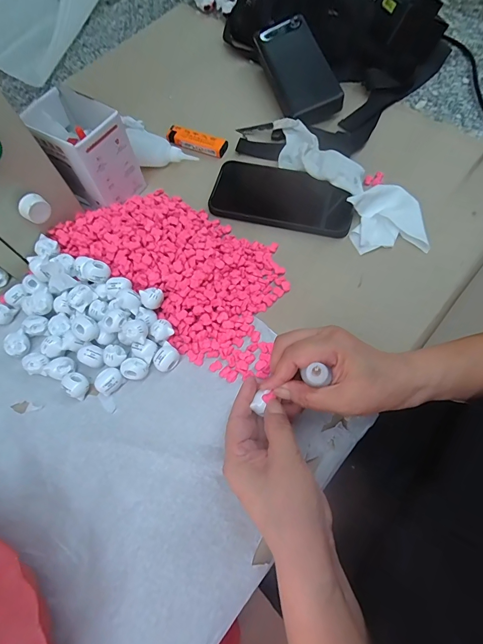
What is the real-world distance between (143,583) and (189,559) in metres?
0.037

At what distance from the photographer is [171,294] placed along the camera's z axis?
353mm

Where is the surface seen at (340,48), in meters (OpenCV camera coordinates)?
(0.132, -0.367, 0.479)

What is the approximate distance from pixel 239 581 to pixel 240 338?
0.659 feet

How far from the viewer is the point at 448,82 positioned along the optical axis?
1.576 ft

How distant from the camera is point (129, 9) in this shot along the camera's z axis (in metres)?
0.613

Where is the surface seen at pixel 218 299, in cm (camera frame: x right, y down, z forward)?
(-2.3, -2.3, 35.1)

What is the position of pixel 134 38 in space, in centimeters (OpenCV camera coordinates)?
(-17.3, -45.9, 57.6)

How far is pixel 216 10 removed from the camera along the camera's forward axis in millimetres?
587

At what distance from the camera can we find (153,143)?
444mm

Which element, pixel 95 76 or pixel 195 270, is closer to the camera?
pixel 195 270

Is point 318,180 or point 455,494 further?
point 318,180

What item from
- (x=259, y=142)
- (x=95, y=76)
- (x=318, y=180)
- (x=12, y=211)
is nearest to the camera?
(x=12, y=211)

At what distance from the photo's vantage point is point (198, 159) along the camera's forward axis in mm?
441

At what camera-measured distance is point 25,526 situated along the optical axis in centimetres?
29.7

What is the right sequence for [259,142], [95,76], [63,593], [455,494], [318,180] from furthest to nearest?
[95,76], [259,142], [318,180], [63,593], [455,494]

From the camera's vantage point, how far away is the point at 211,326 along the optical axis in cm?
34.8

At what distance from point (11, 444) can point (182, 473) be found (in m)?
0.161

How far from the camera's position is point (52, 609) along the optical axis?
0.267m

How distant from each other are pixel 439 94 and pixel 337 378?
0.444 m

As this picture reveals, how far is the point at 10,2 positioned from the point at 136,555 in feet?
3.028

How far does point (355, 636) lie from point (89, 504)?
22.1cm

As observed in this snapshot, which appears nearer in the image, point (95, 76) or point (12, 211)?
point (12, 211)
